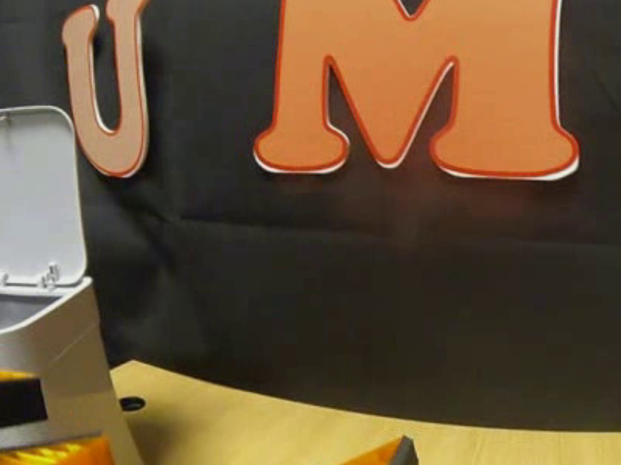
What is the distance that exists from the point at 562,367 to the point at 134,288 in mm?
632

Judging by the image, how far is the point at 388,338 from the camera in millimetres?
586

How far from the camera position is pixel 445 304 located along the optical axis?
0.535 m

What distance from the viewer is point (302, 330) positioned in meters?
0.637

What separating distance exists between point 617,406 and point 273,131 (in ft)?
1.824

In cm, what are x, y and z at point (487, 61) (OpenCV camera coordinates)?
(15.9, -18.8, 42.9)

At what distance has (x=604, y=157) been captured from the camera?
0.408 metres

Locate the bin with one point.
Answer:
(10, 361)

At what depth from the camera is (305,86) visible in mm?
521

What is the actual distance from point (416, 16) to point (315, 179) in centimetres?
22.3

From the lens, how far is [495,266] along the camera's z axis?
494 mm

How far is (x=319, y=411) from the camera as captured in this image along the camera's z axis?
0.676 metres

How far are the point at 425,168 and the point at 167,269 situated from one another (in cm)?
41.7

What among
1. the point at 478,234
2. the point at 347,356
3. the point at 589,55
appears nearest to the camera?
the point at 589,55

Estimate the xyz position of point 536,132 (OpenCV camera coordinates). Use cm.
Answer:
(21.0, -11.0, 42.9)

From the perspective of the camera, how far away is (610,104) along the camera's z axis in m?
0.390

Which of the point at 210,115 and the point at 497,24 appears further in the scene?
the point at 210,115

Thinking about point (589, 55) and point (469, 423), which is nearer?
point (589, 55)
